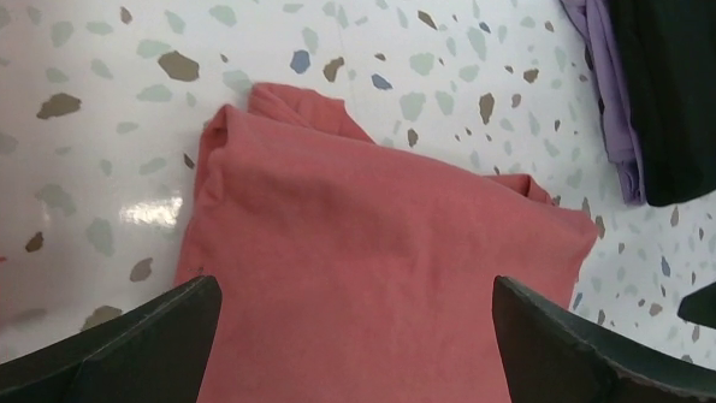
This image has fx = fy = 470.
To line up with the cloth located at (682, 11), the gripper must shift right.
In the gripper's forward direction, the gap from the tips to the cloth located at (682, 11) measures 11.6 in.
